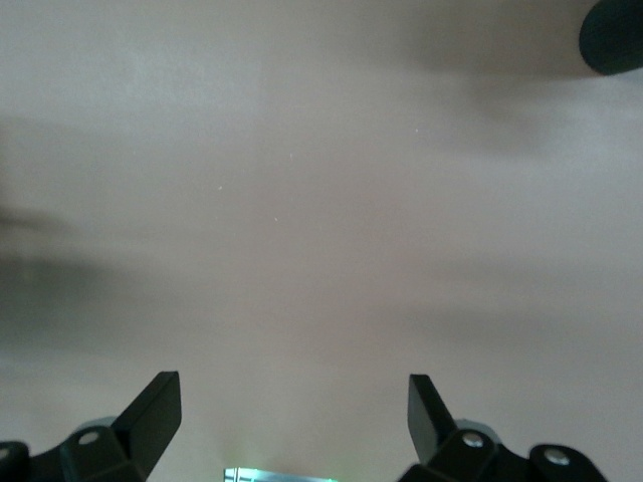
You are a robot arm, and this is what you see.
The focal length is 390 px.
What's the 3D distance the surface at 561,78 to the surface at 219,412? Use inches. Straight line: 27.6 inches.
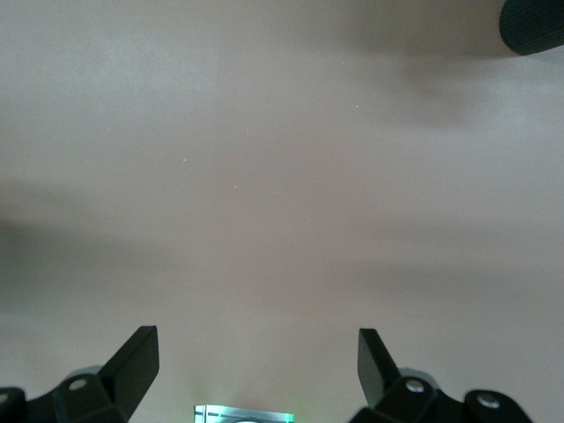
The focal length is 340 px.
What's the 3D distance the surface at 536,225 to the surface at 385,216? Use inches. Straight line: 9.7 inches.
